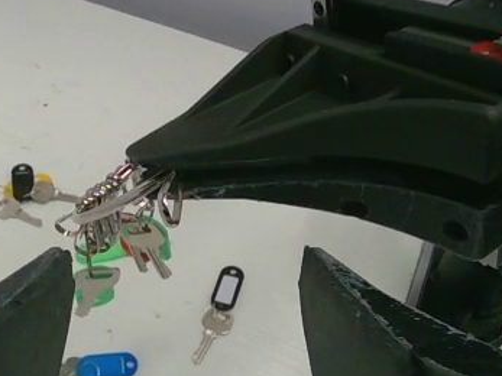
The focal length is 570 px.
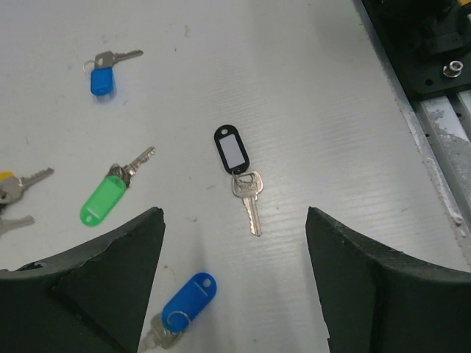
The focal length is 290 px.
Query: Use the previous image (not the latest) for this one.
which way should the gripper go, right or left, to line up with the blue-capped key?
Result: left
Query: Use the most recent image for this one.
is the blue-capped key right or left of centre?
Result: left
